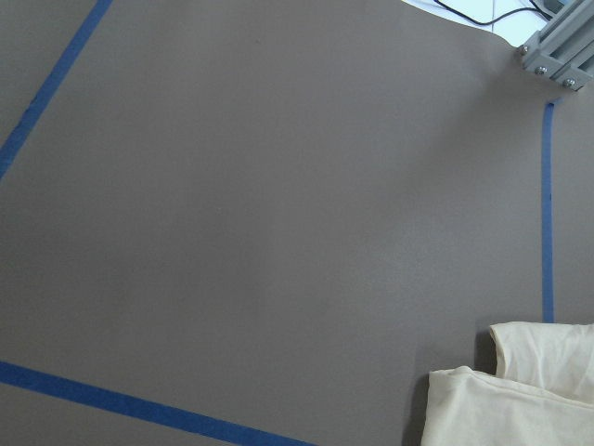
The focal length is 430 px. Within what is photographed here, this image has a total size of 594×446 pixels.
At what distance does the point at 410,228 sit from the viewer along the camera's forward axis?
32.4 centimetres

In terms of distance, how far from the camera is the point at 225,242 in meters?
0.284

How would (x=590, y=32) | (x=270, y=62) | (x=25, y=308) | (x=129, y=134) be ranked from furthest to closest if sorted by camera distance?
(x=590, y=32) > (x=270, y=62) > (x=129, y=134) > (x=25, y=308)

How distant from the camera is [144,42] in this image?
0.324 metres

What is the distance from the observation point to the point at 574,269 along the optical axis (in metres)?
0.351

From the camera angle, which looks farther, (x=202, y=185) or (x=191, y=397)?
(x=202, y=185)

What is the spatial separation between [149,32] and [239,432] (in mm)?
287

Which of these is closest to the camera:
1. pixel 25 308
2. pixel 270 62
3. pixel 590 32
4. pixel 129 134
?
pixel 25 308

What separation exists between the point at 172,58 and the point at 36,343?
0.216m

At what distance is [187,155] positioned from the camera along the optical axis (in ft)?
0.983

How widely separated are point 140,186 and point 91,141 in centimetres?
4.5

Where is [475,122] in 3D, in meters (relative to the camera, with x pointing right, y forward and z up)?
(0.157, 0.382, 0.091)

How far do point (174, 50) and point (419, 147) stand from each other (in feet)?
0.679

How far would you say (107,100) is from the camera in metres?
0.299

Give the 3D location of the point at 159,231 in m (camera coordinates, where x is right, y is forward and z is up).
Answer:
(-0.088, 0.275, -0.004)

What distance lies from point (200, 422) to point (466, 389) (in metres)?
0.173

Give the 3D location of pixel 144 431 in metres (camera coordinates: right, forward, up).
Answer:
(-0.083, 0.234, -0.112)

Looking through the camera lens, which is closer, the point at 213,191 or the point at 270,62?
the point at 213,191

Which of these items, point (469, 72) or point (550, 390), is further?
point (469, 72)

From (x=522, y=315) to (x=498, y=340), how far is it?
0.038m

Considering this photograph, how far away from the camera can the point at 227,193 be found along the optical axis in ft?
0.974

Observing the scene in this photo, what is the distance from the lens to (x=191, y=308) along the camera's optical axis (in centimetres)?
26.3

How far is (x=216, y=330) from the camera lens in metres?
0.262
